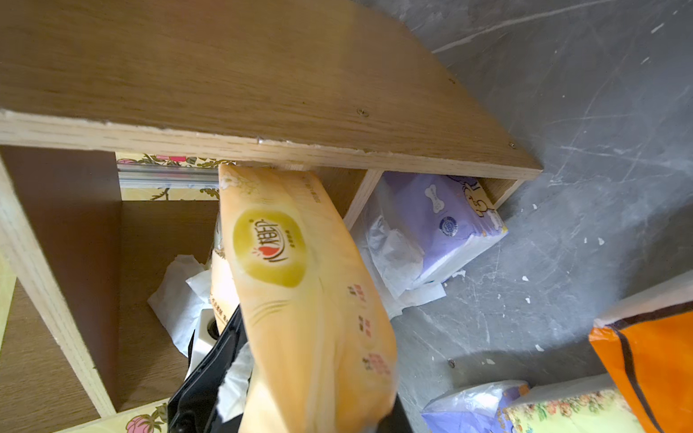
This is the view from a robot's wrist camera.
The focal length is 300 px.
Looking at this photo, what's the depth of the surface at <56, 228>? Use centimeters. ~14.4 centimeters.
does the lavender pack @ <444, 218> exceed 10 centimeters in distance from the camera Yes.
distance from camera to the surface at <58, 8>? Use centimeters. ~12.9 centimeters.
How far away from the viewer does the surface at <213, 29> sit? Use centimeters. ~17.2 centimeters.
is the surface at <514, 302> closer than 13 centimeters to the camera No.
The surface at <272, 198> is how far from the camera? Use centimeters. ~12.1 centimeters.
